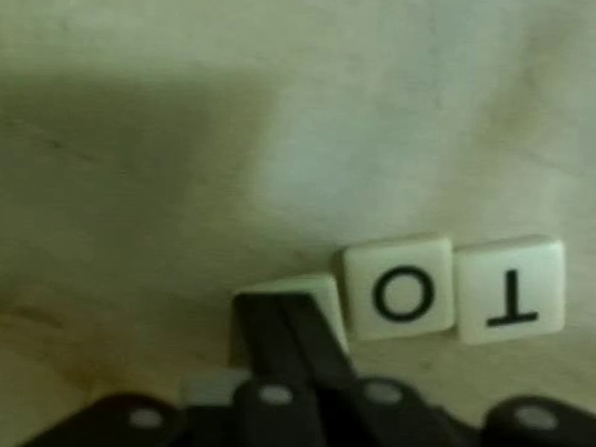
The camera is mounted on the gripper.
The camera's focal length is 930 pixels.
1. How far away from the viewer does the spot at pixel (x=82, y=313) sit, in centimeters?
17.3 cm
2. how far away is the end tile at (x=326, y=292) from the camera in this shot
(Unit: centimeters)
17.6 cm
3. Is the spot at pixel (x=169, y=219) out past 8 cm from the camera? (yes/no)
Yes
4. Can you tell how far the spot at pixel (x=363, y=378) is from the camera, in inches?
5.4 in
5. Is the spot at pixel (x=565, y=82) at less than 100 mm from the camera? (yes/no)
No
